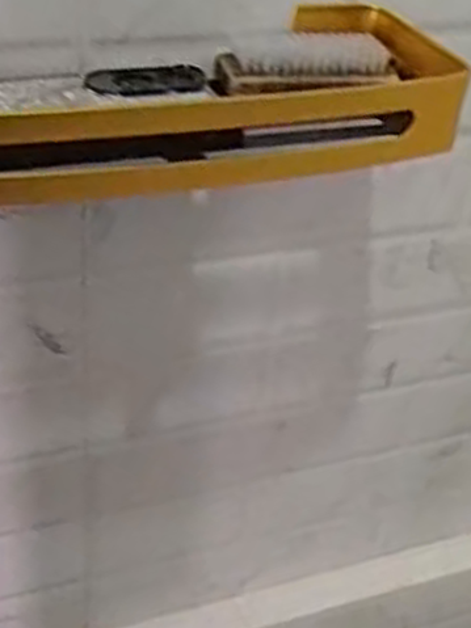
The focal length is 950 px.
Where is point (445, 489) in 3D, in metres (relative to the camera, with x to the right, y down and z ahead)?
(0.206, 0.173, 0.923)

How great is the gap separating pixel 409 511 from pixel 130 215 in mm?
456

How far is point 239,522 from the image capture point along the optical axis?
2.718 feet

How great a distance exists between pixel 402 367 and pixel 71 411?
11.18 inches

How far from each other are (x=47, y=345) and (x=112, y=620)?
31.7 centimetres

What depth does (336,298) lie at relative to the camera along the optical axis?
2.426ft

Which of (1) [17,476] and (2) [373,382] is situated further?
(2) [373,382]

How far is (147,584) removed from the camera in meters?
0.836

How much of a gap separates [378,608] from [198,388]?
0.350 m

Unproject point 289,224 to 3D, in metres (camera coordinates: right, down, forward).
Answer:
(0.038, -0.063, 0.687)

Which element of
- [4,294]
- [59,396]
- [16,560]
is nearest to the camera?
[4,294]

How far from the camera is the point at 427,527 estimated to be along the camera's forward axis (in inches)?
37.07

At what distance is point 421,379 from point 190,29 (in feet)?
1.244

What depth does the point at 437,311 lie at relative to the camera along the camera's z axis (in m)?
0.788

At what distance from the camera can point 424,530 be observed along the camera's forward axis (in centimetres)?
94.3

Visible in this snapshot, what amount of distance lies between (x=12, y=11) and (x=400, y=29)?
0.234 metres

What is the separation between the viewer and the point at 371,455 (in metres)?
0.848

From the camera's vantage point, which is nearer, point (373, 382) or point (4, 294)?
point (4, 294)

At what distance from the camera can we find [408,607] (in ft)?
3.089

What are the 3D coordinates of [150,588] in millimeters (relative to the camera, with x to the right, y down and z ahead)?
(-77, 247, 838)

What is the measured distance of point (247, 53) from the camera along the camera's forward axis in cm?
57.9

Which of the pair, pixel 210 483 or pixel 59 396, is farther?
pixel 210 483

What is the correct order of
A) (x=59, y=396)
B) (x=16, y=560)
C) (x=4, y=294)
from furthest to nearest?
(x=16, y=560) → (x=59, y=396) → (x=4, y=294)
